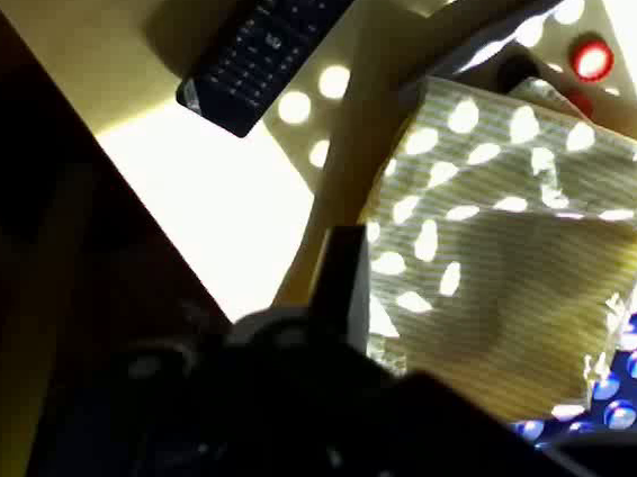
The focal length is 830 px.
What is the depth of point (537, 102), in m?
0.60
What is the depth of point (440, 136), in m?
0.59
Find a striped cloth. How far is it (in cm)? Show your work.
Pixel: (521, 199)
Edges: (376, 186), (628, 298)
Size in pixels = √((628 - 376)² + (298 - 186)²) = 276 px
Physical size ≈ 20.9 cm
Depth = focal length × physical size / size in pixels = 830 × 20.9 / 276 = 62.9 cm
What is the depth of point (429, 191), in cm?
61.5
